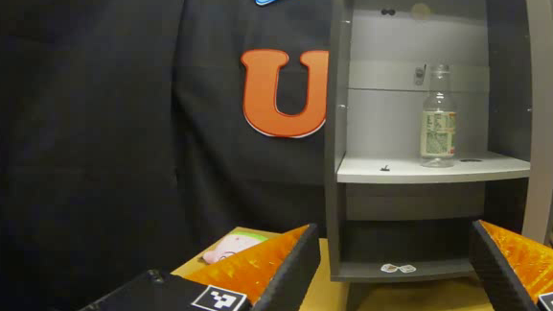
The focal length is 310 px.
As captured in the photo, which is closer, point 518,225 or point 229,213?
point 518,225

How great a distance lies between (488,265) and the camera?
104mm

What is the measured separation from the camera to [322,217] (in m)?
0.89

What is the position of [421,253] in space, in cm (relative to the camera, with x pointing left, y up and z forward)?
(-23.0, -20.8, 47.6)

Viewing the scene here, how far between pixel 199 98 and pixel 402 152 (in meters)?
0.62

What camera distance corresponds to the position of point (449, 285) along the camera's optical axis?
51.3 centimetres

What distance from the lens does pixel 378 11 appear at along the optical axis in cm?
60.1

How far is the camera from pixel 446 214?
0.62m

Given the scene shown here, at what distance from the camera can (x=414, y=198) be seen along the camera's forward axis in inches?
24.89

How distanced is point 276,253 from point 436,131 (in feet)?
1.36

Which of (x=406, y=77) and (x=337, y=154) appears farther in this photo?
(x=406, y=77)

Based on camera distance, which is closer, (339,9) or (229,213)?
(339,9)

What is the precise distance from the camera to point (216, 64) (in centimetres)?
90.4

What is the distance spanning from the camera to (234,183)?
963mm

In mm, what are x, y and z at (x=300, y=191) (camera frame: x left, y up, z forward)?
(-64, -117, 889)

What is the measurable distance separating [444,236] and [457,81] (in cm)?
39.6

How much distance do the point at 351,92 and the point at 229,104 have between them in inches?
15.80

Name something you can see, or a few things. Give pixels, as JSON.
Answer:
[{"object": "door", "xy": [544, 35]}, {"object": "cabinet", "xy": [342, 60]}]
